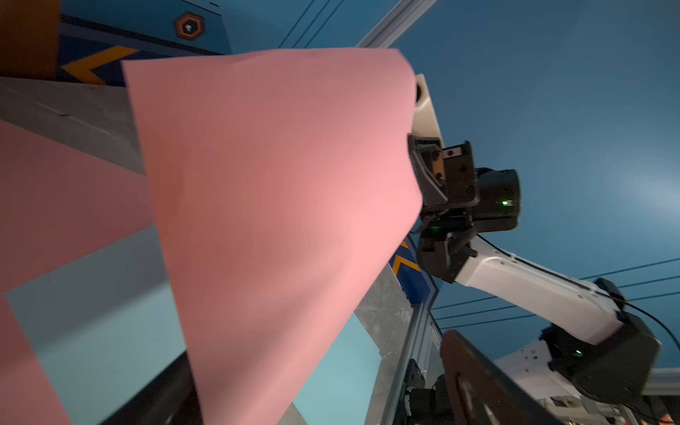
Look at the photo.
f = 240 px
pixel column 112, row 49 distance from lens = 0.322 m
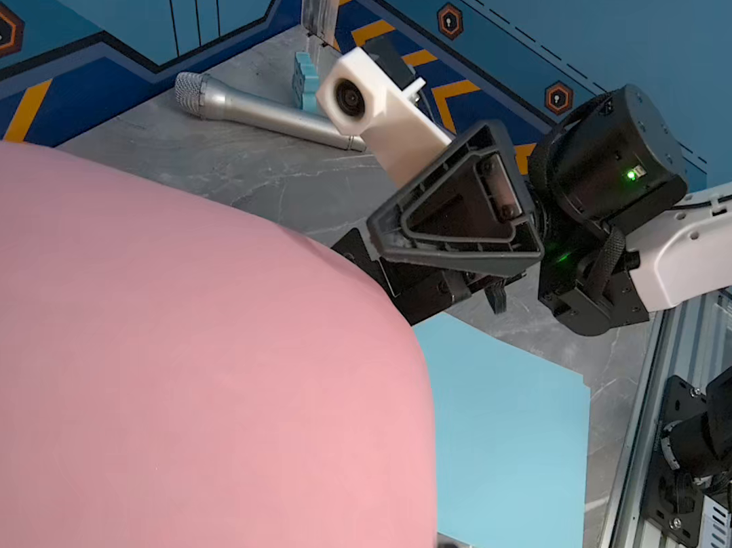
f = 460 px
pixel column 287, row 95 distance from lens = 0.690 m
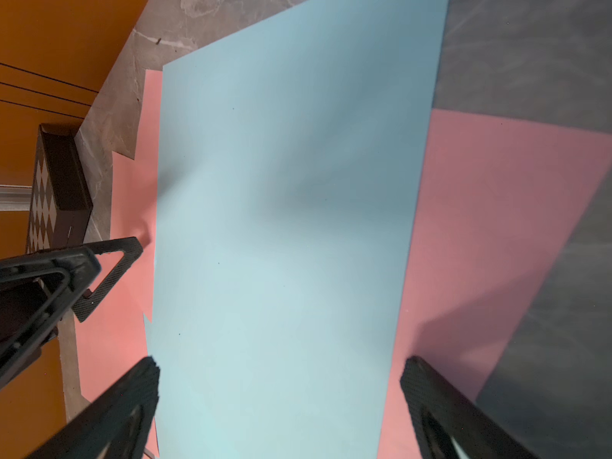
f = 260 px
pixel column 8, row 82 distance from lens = 0.269 m
